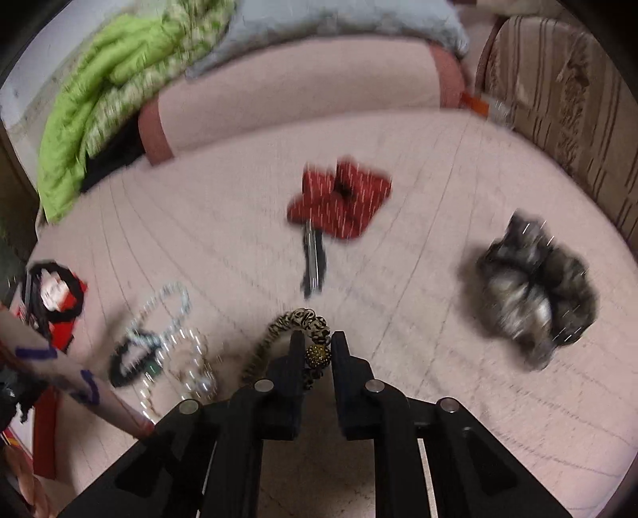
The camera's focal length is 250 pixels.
The actual distance between the spot at (265, 175) and the spot at (164, 199) is close to 166 millimetres.
From the viewpoint of this photo, the spot at (239, 83) is 369 millimetres away.
The spot at (265, 175) and the spot at (465, 202) differ in depth, and the closer of them is the spot at (465, 202).
The distance between the lens and the spot at (118, 267) is 231 millimetres.
Measured in 3D, the distance from the spot at (239, 83) to the spot at (118, 267) is 417 millimetres.
In the real scene, the spot at (438, 318) and the spot at (465, 202) are separated by 139 millimetres, point to point.
